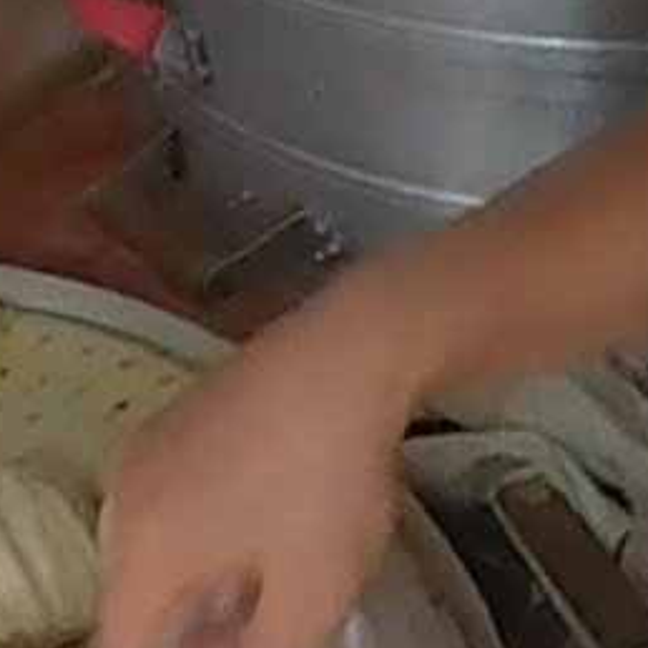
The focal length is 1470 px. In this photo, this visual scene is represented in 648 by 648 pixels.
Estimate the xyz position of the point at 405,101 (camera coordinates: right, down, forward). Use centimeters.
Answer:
(4.3, -11.7, 77.0)

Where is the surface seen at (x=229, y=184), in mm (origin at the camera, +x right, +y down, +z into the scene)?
(-56, -82, 867)

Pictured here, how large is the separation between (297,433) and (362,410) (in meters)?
0.018

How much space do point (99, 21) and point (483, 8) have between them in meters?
0.262

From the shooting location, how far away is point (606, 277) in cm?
42.6

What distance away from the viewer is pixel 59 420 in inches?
30.09

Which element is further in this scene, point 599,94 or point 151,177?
point 151,177

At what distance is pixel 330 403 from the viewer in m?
0.397

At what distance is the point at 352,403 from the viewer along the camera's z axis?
15.66 inches

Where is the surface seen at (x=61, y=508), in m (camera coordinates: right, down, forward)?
(-0.120, 0.084, 0.676)

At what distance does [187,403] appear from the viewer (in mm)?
421

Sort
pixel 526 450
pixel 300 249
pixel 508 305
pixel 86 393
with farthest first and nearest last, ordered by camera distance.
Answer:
1. pixel 300 249
2. pixel 86 393
3. pixel 526 450
4. pixel 508 305

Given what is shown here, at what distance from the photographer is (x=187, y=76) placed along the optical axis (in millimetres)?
842

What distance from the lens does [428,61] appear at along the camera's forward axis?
752mm

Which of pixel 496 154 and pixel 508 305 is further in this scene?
pixel 496 154

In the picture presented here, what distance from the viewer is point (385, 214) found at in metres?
0.820

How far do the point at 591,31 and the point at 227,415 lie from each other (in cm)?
40.4

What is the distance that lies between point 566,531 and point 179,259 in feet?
1.107

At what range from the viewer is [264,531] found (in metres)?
0.402

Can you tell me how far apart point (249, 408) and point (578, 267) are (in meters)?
0.101

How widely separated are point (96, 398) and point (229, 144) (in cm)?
17.7

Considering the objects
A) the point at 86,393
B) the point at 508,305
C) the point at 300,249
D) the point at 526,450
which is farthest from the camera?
the point at 300,249
